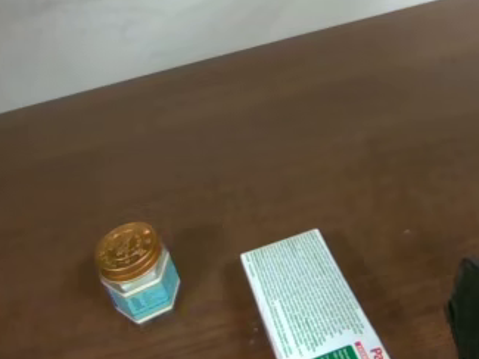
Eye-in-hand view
Question: To put the box located at x=322, y=336 dead centre, is aiming the camera a bit more to the left the correct fix?
Answer: No.

Question: From the camera's own point of view, is the gold lid toward its left or right?
Answer: Left.

Question: Suppose the box located at x=322, y=336 gets bumped rightward in the photo. Does that move it toward the centre?
Answer: No.

Question: Seen through the back of a slide of this image, which side holds the gold lid, right or left?
Answer: Right.

